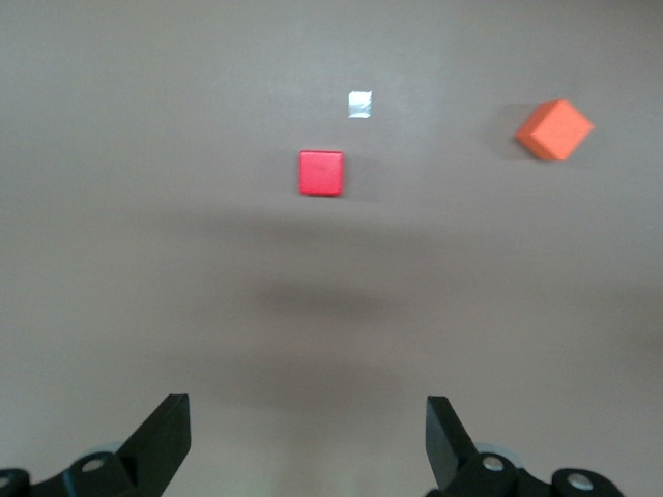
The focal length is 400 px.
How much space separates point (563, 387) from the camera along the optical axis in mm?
584

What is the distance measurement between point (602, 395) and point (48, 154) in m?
0.833

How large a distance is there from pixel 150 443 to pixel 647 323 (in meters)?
0.662

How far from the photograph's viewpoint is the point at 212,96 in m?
0.485

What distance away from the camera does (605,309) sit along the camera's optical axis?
55.3 centimetres

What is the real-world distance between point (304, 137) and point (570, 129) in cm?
30.7

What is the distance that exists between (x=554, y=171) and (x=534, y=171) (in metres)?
0.027

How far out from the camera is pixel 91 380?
0.586m

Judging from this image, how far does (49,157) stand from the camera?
0.505 metres

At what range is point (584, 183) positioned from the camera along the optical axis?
1.671 ft

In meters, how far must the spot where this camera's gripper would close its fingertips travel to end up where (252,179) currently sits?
0.392

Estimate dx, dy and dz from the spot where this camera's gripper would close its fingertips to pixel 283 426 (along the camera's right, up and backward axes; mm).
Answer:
(-67, -199, -440)

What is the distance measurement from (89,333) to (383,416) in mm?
443

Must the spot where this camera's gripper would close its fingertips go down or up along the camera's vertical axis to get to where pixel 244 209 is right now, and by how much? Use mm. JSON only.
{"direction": "up", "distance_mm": 118}

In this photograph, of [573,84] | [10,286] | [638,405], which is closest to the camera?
[573,84]

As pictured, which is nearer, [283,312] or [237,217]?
[237,217]

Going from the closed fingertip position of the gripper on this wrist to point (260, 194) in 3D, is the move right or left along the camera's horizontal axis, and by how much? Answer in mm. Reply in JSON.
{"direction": "left", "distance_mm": 85}

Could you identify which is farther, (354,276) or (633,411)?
(633,411)

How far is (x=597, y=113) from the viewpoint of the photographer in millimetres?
487

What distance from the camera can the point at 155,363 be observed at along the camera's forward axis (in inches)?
22.76

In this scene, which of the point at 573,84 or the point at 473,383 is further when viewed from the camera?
the point at 473,383

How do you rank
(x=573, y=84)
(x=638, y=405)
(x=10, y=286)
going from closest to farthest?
1. (x=573, y=84)
2. (x=10, y=286)
3. (x=638, y=405)

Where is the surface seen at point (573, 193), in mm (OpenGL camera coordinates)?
(307, 77, -512)

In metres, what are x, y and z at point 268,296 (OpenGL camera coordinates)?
(-0.090, -0.060, -0.551)

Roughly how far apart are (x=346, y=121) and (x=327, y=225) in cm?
13.1

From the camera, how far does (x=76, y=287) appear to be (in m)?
0.549

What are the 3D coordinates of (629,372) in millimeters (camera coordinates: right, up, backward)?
(428, -173, -577)
